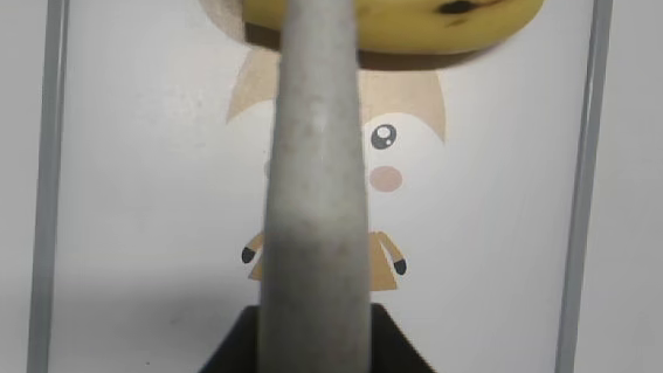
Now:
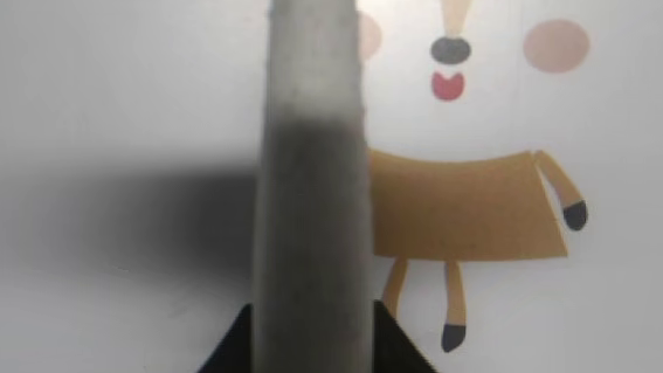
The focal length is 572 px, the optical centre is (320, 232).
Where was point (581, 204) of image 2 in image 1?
[403, 260]
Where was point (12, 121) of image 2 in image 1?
[90, 208]
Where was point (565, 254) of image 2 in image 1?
[396, 288]
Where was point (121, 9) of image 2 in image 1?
[159, 152]
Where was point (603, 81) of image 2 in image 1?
[410, 197]
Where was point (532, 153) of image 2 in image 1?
[376, 233]
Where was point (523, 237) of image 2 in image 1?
[374, 278]
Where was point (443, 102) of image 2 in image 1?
hidden
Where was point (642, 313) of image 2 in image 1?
[439, 321]
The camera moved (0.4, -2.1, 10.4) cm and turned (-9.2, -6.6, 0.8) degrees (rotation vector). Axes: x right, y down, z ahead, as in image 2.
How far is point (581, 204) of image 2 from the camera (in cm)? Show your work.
Same point in image 1: (403, 260)
Lens distortion: small
Corrected for the turn = (403, 260) rotated by (9.2, 6.6, -0.8) degrees = (472, 166)
Parallax in x = 472 - 581 = -109 px
Pixels from centre = 472 - 320 = 152 px
Depth = (focal length · move right - pixels from centre · move ahead) / parallax = (572 · 0.4 - 152 · 10.4) / (-109) = (228.8 - 1580.8) / (-109) = -1352 / (-109) = 12.4 cm
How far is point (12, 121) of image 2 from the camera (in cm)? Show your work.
Same point in image 1: (90, 208)
Lens distortion: small
Corrected for the turn = (90, 208) rotated by (9.2, 6.6, -0.8) degrees = (159, 120)
Parallax in x = 159 - 12 = 147 px
Pixels from centre = 159 - 320 = -161 px
Depth = (focal length · move right - pixels from centre · move ahead) / parallax = (572 · 0.4 - (-161) · 10.4) / 147 = (228.8 - (-1674.4)) / 147 = 1903.2 / 147 = 12.9 cm
